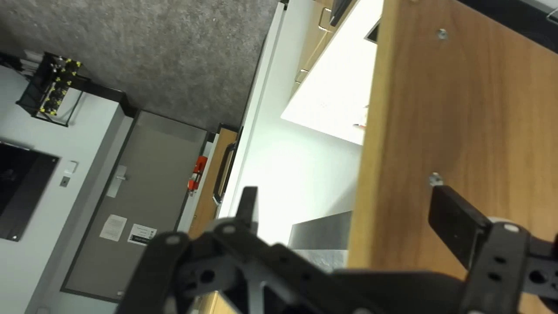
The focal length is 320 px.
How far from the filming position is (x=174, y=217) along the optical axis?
441.1 cm

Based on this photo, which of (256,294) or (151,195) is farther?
(151,195)

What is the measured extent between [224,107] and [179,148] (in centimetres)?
115.9

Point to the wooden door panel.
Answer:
(471, 113)

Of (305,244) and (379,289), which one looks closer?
(379,289)

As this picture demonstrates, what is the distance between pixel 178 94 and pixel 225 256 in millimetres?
4073

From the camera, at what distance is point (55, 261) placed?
377.9cm

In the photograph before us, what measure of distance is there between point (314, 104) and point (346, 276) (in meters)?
1.389

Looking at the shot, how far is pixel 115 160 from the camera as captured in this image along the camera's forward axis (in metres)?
4.414

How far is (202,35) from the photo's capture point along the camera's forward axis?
2732mm

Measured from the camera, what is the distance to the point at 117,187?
4.335 metres

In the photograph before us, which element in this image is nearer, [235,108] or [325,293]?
[325,293]

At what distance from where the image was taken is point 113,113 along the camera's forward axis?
423.0 centimetres

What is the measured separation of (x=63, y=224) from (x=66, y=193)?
0.366m

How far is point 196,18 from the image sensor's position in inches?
100.05

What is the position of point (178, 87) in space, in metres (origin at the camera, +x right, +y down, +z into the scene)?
(-1.183, -0.819, 3.739)

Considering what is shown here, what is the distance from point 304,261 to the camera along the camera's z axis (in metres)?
0.092

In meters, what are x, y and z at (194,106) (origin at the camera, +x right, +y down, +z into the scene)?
(-1.108, -0.658, 4.143)
